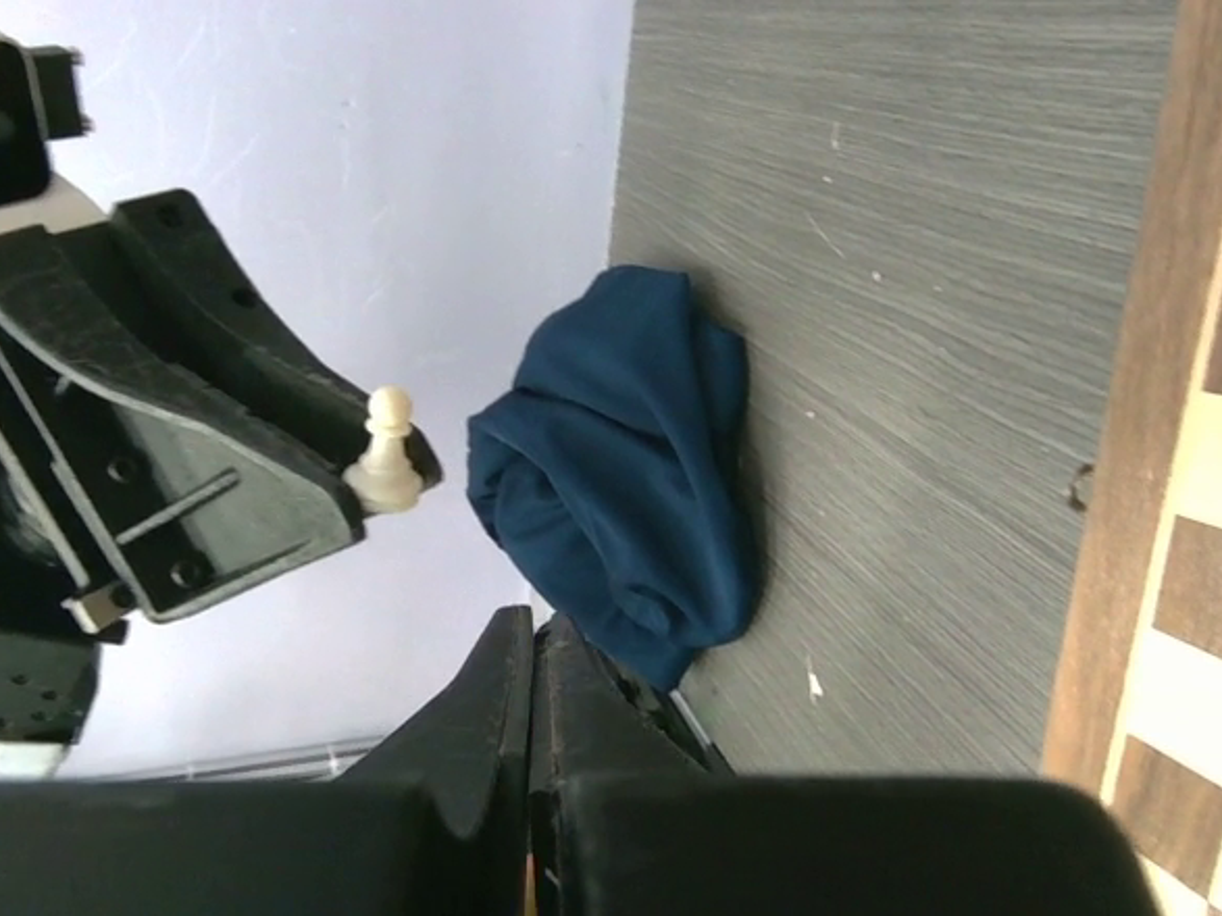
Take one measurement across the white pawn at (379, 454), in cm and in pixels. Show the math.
Real size ≈ 2.4 cm
Endpoints: (370, 394), (388, 513)
Size in pixels = √((388 − 370)² + (513 − 394)²) = 120 px
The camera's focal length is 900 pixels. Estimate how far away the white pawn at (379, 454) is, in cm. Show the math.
Depth = focal length × real size / size in pixels = 900 × 2.4 / 120 = 18.0 cm
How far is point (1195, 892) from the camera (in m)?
0.223
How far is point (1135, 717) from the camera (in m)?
0.236
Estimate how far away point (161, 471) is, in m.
0.221
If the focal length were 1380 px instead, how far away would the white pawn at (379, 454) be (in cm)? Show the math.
Depth = focal length × real size / size in pixels = 1380 × 2.4 / 120 = 27.6 cm
